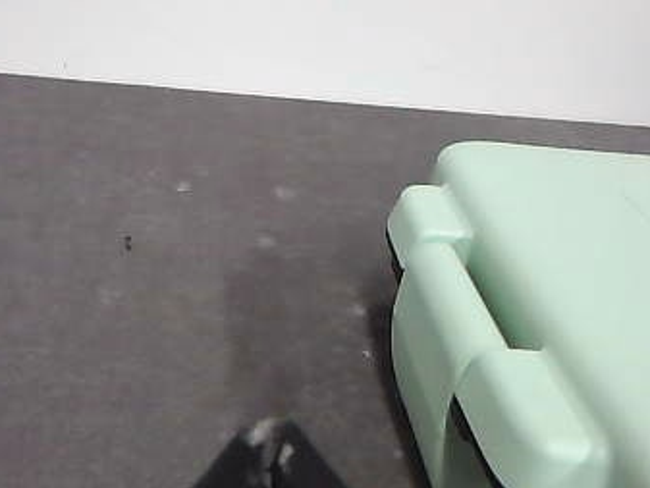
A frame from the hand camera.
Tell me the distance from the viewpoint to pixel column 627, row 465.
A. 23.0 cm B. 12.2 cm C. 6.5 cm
A
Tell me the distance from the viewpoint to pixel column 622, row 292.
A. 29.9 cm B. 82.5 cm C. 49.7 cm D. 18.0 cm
A
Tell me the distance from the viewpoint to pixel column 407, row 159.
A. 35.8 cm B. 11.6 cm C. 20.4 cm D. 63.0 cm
D
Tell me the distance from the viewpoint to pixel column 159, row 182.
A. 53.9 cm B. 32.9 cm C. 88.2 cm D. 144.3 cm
A
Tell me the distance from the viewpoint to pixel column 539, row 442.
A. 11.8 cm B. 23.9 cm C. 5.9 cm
B
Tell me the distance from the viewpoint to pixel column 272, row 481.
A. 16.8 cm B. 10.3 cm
B
